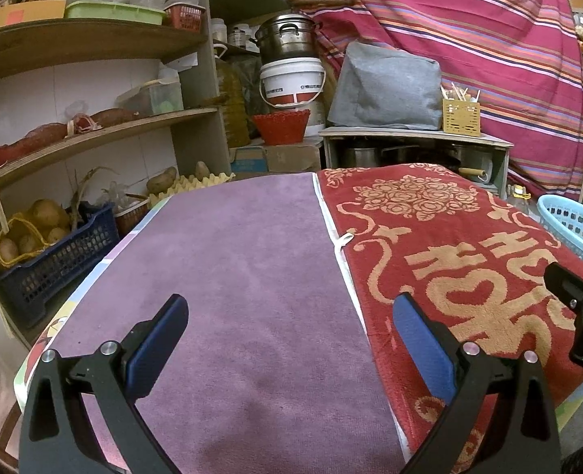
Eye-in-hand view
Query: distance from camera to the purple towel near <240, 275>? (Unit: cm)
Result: Estimated at 26 cm.
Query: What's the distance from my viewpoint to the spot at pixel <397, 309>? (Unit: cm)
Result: Depth: 11 cm.
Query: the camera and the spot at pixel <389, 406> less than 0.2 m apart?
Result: Yes
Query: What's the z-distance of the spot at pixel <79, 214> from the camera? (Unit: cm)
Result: The camera is 52 cm from the spot at pixel <79, 214>.
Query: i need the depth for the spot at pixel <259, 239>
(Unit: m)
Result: 0.33 m or so.
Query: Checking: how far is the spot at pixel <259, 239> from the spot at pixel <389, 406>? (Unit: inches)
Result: Straight line: 10 in.
